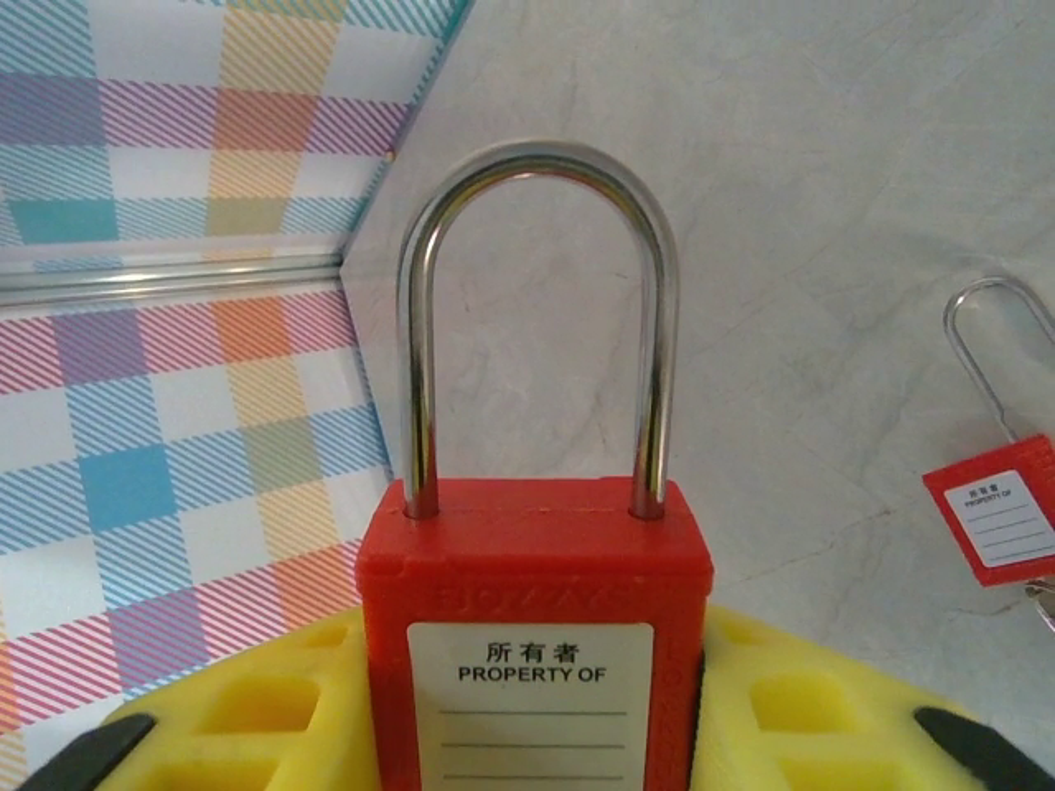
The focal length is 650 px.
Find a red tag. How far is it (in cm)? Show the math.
Position in the image: (994, 498)
Opposite edges: (984, 453), (1029, 578)
Apparent size = √((1029 - 984)² + (578 - 453)²) = 133 px
Physical size ≈ 4.6 cm
Depth = focal length · physical size / apparent size = 650 · 4.6 / 133 = 22.5 cm
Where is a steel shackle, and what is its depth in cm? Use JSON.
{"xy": [577, 163], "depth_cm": 6.2}
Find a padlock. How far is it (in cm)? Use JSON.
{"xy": [533, 608], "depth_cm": 6.8}
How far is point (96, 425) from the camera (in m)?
0.75
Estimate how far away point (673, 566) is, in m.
0.07
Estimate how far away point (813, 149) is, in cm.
28.6
